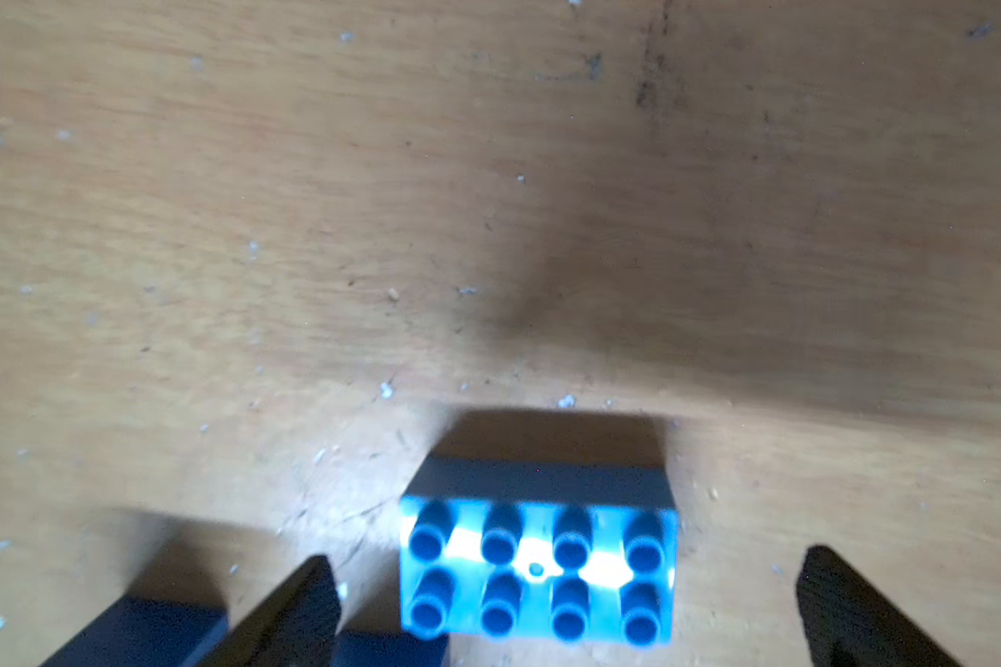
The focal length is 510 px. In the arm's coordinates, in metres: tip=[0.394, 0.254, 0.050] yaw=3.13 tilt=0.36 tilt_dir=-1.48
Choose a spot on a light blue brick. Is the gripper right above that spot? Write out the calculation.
Light blue brick: pixel (534, 573)
Going straight down, the gripper lands at: (562, 525)
Offset right in the picture ≈ -0.006 m
Offset up in the picture ≈ -0.012 m
Picture right, in the arm's axes = (cos(yaw), sin(yaw)) = (cos(3.13), sin(3.13)) = (-1.000, 0.012)
Picture up, in the arm's axes = (-sin(yaw), cos(yaw)) = (-0.012, -1.000)
Move = offset right * picture right + offset up * picture up = -0.006 * (-1.000, 0.012) + (-0.012) * (-0.012, -1.000) = (0.006, 0.012) m
New position = tip + move = (0.394, 0.254) + (0.006, 0.012) = (0.400, 0.266) m
Distance to move = sqrt(0.006^2 + 0.012^2) = 0.013 m
Lined up (within 0.02 m)? 0.013 < 0.02, so yes
